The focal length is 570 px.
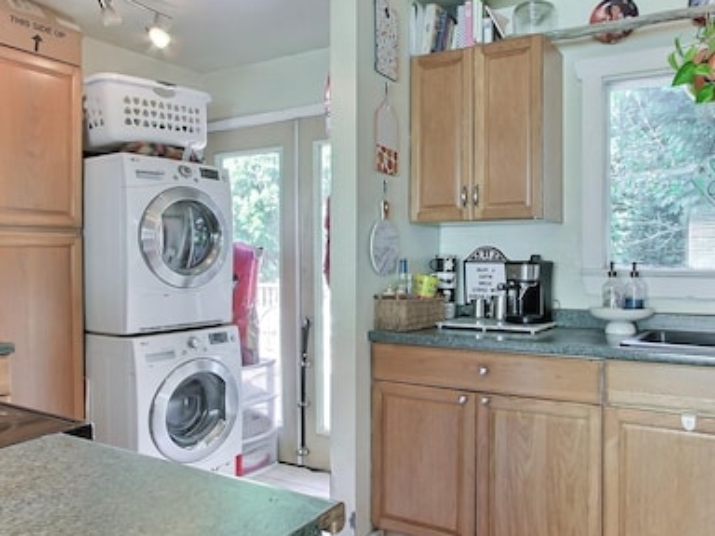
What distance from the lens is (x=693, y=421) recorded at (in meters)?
1.72

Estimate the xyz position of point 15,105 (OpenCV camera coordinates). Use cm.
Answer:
(-150, -73, 272)

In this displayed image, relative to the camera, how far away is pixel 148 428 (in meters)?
2.69

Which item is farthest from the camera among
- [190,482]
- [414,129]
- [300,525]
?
[414,129]

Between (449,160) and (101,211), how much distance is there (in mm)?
1646

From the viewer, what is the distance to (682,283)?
224 cm

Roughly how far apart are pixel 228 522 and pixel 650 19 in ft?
7.74

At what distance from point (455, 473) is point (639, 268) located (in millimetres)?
1176

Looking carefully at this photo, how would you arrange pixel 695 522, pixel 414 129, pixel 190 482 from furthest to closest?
pixel 414 129 > pixel 695 522 > pixel 190 482

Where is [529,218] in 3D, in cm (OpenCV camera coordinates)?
(74, -21, 235)

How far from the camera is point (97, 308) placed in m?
2.86

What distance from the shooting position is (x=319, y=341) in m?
3.42

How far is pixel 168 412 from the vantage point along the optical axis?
282cm

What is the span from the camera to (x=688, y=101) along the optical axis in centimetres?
225

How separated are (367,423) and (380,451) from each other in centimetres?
13

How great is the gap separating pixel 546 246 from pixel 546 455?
993 millimetres

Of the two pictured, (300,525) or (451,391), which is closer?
(300,525)

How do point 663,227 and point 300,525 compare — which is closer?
point 300,525

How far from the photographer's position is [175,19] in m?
3.04

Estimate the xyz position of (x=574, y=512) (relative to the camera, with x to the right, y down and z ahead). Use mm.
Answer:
(770, 866, 1946)

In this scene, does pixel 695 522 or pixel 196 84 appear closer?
pixel 695 522

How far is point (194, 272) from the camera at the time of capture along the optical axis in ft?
9.66

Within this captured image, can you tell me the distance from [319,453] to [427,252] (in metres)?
1.45
